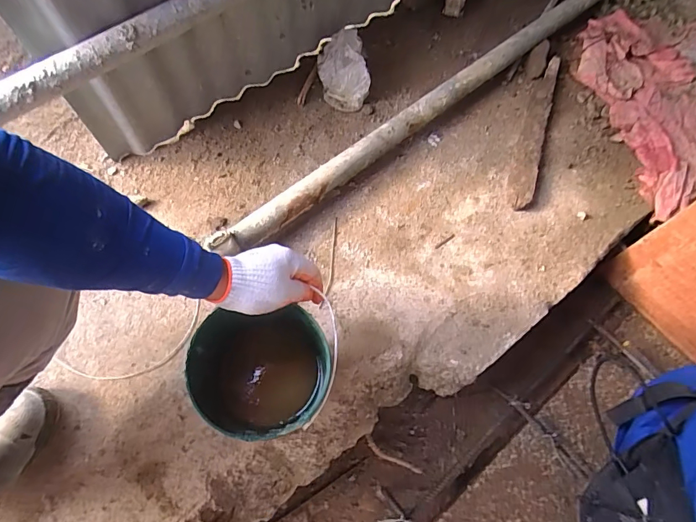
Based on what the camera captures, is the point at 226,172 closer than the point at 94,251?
No

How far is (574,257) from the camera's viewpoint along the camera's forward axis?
32.33 inches

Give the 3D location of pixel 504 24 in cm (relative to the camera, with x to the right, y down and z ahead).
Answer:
(39.2, -60.1, 105.4)

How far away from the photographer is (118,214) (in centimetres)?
39.0

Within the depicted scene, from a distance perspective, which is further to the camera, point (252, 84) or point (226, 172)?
point (252, 84)

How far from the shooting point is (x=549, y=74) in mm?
973

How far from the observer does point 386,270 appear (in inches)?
30.50

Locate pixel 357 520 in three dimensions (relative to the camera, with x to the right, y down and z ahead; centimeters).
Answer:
(1.4, 47.5, 78.1)

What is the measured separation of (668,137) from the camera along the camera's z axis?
0.900m

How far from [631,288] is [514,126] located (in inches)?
16.85

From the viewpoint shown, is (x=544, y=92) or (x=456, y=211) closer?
(x=456, y=211)

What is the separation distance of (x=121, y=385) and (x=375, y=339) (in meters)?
0.428

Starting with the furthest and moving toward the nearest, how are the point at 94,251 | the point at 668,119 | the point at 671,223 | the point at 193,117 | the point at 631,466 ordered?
1. the point at 668,119
2. the point at 193,117
3. the point at 671,223
4. the point at 631,466
5. the point at 94,251

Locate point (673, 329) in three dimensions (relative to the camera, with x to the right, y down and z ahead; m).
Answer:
(0.662, 0.138, 0.893)

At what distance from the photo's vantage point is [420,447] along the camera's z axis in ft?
2.742

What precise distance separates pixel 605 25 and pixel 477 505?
3.541ft

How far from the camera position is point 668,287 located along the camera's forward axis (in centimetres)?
85.1

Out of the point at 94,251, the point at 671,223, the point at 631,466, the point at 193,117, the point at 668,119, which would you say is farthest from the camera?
the point at 668,119

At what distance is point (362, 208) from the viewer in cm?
81.6

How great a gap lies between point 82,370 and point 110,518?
0.743 feet

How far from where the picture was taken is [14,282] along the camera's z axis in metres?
0.369

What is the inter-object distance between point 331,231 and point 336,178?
0.102 m

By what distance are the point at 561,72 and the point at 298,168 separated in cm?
65.8
